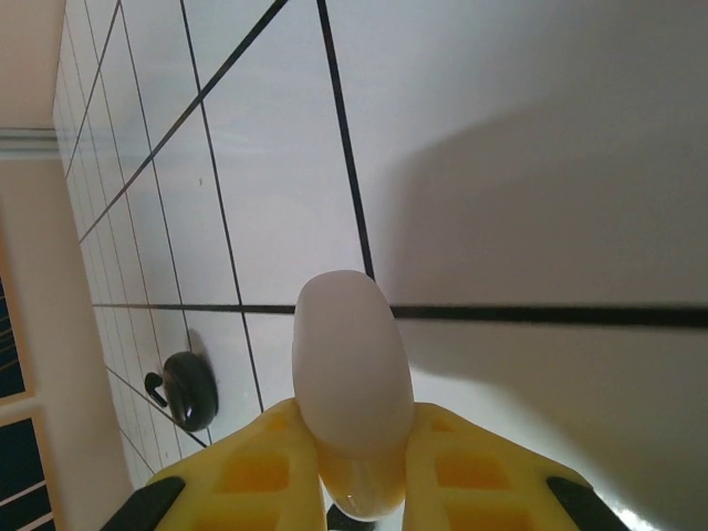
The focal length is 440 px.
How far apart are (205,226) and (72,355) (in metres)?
0.66

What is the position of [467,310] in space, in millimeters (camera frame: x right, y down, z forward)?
(26, 9, 101)

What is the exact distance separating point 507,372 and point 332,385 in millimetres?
42

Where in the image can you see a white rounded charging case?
[352, 365]

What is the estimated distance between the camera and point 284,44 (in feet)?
0.46

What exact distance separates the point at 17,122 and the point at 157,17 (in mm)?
625

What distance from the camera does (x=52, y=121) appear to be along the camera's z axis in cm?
69.3

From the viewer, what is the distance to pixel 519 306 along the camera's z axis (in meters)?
0.09

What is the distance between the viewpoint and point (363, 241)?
12.7 centimetres

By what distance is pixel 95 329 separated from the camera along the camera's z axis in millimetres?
748

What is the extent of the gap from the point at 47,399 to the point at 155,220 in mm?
599

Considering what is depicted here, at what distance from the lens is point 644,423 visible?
0.07m

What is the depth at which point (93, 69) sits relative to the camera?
37.3 centimetres

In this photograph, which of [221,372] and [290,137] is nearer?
[290,137]

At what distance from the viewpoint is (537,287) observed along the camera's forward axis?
0.09m

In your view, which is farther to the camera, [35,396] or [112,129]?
[35,396]

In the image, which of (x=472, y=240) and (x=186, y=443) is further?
(x=186, y=443)

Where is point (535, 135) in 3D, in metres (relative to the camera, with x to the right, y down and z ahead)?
(0.034, -0.025, 0.081)
